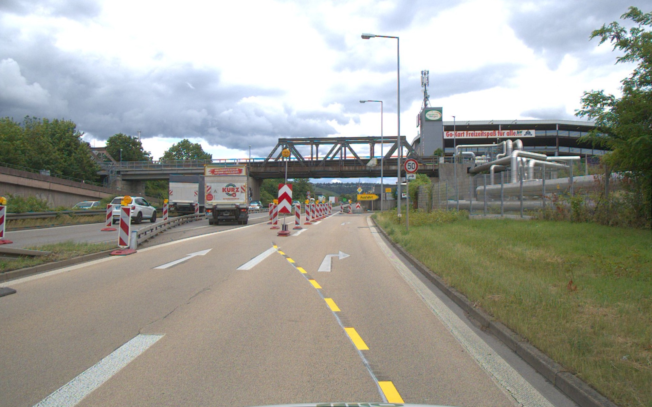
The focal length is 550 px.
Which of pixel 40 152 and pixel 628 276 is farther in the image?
pixel 40 152

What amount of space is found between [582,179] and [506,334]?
53.7 feet

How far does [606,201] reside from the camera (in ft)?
62.6

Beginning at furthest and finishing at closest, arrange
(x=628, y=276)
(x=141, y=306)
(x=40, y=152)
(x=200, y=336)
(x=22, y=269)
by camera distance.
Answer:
(x=40, y=152), (x=22, y=269), (x=628, y=276), (x=141, y=306), (x=200, y=336)

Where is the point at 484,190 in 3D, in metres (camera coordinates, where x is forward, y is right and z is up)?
(31.60, 8.84, 0.56)

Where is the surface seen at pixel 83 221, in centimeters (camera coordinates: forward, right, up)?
(3371, -1528, -123)

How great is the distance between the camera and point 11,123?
76924 millimetres

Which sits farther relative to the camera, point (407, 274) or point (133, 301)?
point (407, 274)

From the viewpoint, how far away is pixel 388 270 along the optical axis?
1229cm

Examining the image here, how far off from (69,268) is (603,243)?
12.9 m

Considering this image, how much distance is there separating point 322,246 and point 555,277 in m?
10.5

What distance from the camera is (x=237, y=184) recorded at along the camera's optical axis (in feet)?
107

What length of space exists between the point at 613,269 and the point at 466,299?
10.4 feet

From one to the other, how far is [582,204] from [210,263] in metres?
14.6

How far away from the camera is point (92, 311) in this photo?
7.48m

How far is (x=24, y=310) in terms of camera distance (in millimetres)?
7606

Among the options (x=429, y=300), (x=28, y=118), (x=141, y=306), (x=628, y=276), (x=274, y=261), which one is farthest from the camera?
(x=28, y=118)

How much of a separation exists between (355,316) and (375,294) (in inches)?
73.7

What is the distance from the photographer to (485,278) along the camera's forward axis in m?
9.19

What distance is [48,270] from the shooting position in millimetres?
11633

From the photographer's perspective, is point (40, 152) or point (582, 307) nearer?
point (582, 307)

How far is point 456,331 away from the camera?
6.57 meters

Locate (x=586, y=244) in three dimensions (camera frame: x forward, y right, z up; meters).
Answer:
(13.60, 6.34, -1.04)
